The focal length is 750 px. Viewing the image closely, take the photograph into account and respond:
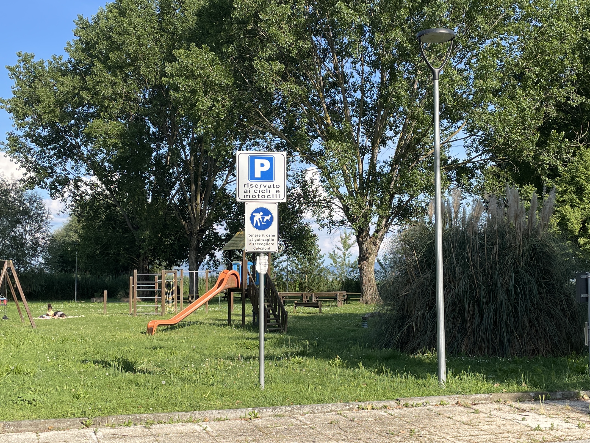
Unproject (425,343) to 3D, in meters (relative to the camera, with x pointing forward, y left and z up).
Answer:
(13.49, -2.39, -2.23)

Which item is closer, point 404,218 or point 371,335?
point 371,335

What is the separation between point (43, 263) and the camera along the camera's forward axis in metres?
57.6

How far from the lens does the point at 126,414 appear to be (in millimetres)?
8071

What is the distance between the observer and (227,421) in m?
8.04

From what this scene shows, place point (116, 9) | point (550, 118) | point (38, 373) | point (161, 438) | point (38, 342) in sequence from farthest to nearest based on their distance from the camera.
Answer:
point (116, 9) > point (550, 118) > point (38, 342) > point (38, 373) > point (161, 438)

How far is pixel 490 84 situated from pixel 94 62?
23.9m

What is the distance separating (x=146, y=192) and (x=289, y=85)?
1749cm

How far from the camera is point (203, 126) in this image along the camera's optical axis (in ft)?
107

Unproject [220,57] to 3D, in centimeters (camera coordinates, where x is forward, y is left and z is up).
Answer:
(3381, 329, 728)

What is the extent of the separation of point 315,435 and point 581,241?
19.6 metres

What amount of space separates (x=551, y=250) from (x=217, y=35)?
80.8 ft

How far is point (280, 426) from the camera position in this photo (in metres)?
7.72

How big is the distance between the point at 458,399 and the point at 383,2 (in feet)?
73.7

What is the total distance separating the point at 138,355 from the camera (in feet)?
46.0

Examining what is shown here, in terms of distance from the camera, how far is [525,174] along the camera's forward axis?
3768cm

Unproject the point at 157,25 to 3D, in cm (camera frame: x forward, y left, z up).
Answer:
(4277, 768, 1095)

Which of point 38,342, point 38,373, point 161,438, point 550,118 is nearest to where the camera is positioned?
point 161,438

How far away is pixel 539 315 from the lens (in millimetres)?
13061

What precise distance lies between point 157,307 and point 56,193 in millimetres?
16025

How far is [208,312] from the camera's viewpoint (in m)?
30.9

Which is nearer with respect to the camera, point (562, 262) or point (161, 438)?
point (161, 438)
